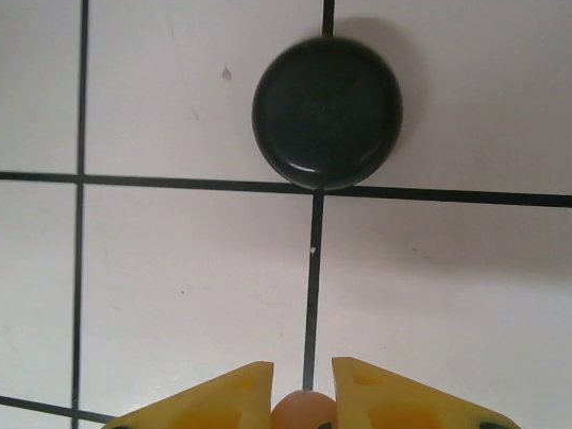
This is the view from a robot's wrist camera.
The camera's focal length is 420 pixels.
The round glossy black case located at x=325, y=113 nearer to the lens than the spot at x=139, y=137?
yes
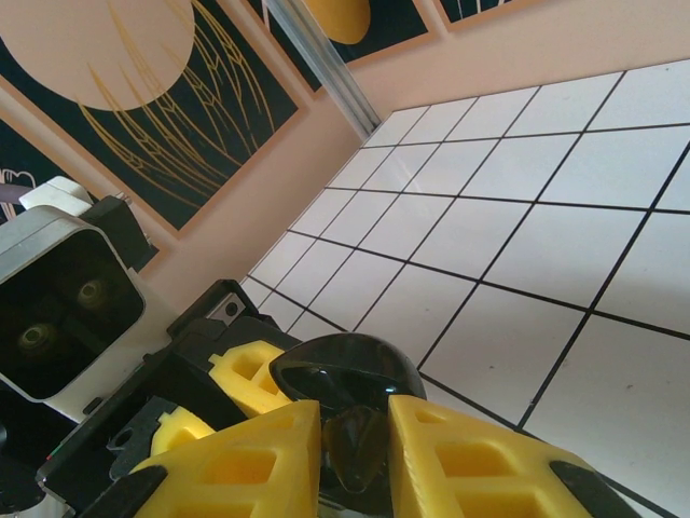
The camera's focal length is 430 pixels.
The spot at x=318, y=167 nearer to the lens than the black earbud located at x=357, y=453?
no
